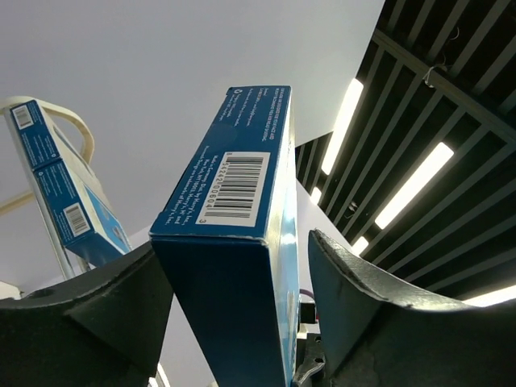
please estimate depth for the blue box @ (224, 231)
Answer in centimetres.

Approx. 8.8 cm.

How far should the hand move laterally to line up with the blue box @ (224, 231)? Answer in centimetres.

0.3 cm to the left.

